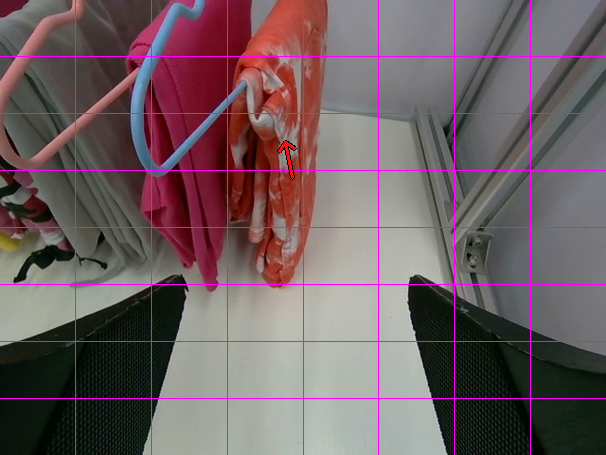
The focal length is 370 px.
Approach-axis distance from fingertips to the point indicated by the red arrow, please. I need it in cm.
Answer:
Around 14.8 cm forward.
